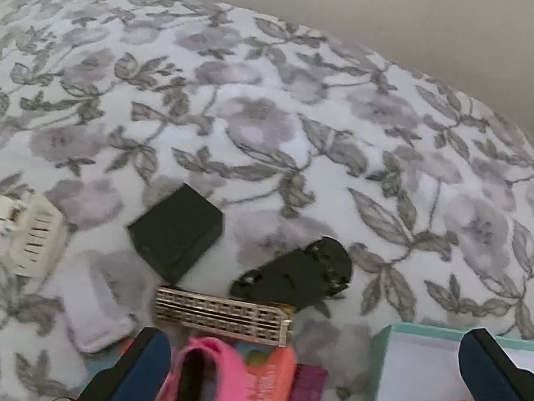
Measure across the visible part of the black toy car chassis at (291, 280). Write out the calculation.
Real size ≈ 3.4 cm
Endpoints: (281, 255), (303, 308)
Size in the image = sqrt((303 - 281)^2 + (308 - 255)^2) = 57 px
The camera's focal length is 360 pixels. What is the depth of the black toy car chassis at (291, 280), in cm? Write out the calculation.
Distance = focal length * real size / size in the image = 360 * 3.4 / 57 = 21.5 cm
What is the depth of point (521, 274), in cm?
27.2
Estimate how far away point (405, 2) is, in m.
0.357
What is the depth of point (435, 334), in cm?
20.4
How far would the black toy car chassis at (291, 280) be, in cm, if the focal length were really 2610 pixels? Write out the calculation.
Distance = focal length * real size / size in the image = 2610 * 3.4 / 57 = 155.7 cm
